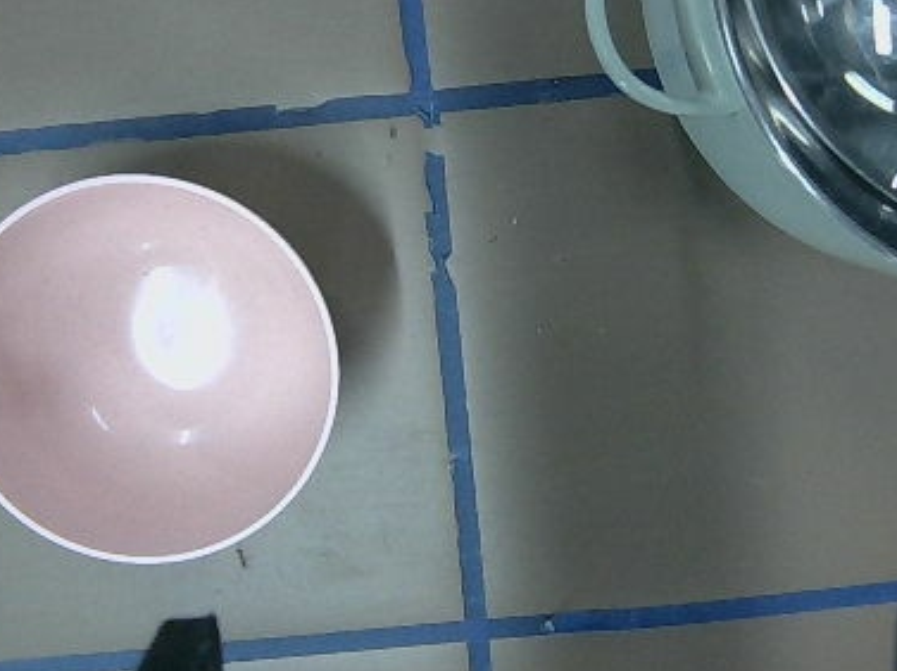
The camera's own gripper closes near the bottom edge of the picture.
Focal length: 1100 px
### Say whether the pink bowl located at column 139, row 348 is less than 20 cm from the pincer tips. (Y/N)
N

